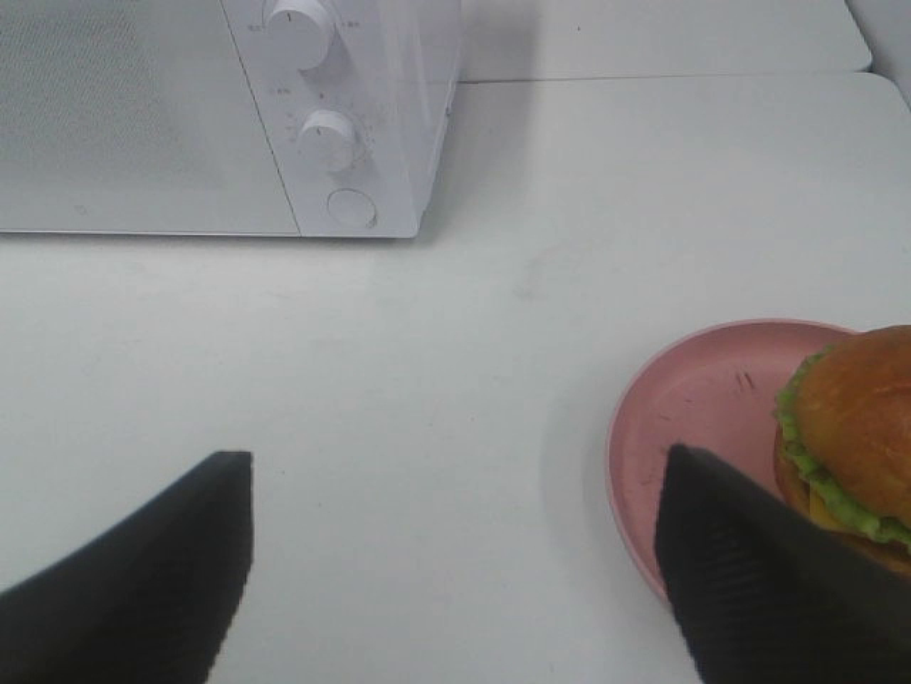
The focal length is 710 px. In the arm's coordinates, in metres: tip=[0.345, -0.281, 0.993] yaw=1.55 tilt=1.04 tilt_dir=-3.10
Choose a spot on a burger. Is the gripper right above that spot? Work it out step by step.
Burger: pixel (854, 429)
Where the gripper would land: below the image
Offset right in the image: about 0.160 m
Offset up in the image: about 0.102 m
Image right, in the arm's axes = (cos(yaw), sin(yaw)) = (cos(1.55), sin(1.55)) = (0.021, 1.000)
Image up, in the arm's axes = (-sin(yaw), cos(yaw)) = (-1.000, 0.021)
Move = offset right * image right + offset up * image up = 0.160 * (0.021, 1.000) + 0.102 * (-1.000, 0.021) = (-0.099, 0.162) m
Target = tip + move = (0.345, -0.281) + (-0.099, 0.162) = (0.246, -0.119) m
Distance to move = sqrt((-0.099)^2 + 0.162^2) = 0.190 m
Lined up (within 0.02 m)? 0.190 >= 0.02, so no
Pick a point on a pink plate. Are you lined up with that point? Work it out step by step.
Pink plate: pixel (698, 429)
Where the gripper would land: below the image
Offset right in the image: about 0.120 m
Offset up in the image: about 0.153 m
Image right, in the arm's axes = (cos(yaw), sin(yaw)) = (cos(1.55), sin(1.55)) = (0.021, 1.000)
Image up, in the arm's axes = (-sin(yaw), cos(yaw)) = (-1.000, 0.021)
Move = offset right * image right + offset up * image up = 0.120 * (0.021, 1.000) + 0.153 * (-1.000, 0.021) = (-0.150, 0.123) m
Target = tip + move = (0.345, -0.281) + (-0.150, 0.123) = (0.195, -0.158) m
Distance to move = sqrt((-0.150)^2 + 0.123^2) = 0.194 m
Lined up (within 0.02 m)? 0.194 >= 0.02, so no
